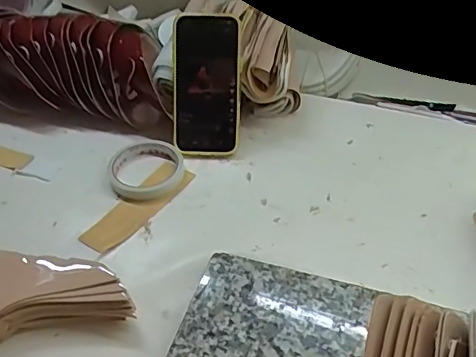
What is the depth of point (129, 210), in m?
0.571
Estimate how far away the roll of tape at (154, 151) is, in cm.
60.2
